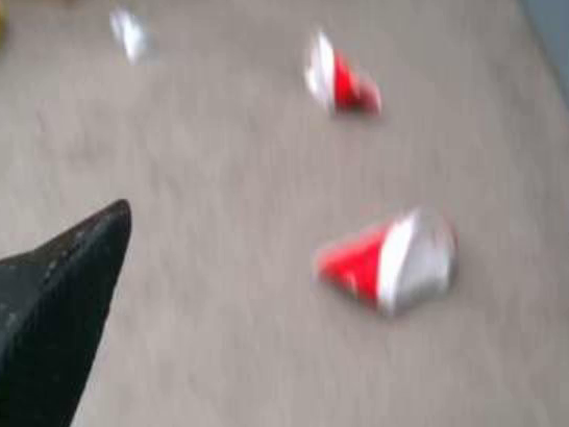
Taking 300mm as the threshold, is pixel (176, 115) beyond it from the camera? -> yes
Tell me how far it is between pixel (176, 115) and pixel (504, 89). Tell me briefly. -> 555mm or so.
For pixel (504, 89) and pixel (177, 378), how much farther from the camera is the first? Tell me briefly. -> It's 361mm deeper.
